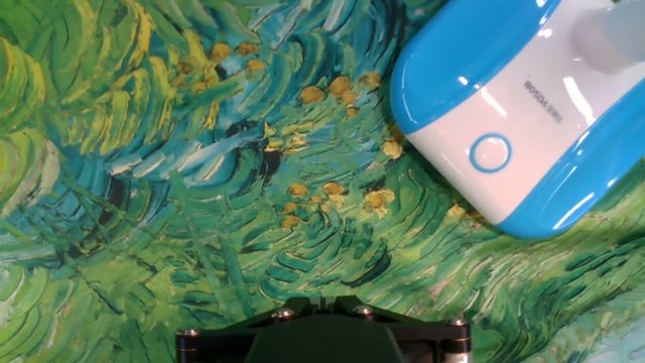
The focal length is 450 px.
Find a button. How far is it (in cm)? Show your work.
Pixel: (491, 146)
Edge pixels: (476, 168), (505, 138)
Apparent size = sqrt((505 - 476)**2 + (168 - 138)**2) = 42 px
Actual size ~ 2.7 cm
Distance from the camera = focal length * actual size / apparent size = 450 * 2.7 / 42 = 28.9 cm
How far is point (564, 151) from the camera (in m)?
0.31
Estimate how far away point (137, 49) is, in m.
0.30
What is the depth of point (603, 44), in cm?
27.7
